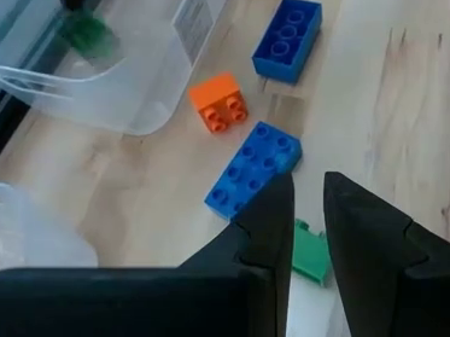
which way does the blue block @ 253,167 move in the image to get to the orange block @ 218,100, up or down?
Up
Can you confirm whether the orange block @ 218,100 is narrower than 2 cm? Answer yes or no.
No
